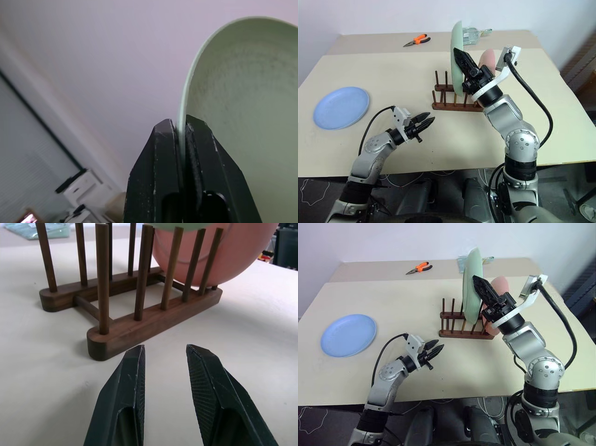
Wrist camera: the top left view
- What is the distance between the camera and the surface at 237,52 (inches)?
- Approximately 5.4 in
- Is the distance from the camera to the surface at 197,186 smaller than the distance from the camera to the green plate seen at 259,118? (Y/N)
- Y
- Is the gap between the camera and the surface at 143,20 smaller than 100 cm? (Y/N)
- Y
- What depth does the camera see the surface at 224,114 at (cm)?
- Approximately 13.1 cm
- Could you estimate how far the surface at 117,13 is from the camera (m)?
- Approximately 0.845 m
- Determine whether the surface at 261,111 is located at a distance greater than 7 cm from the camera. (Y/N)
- Y
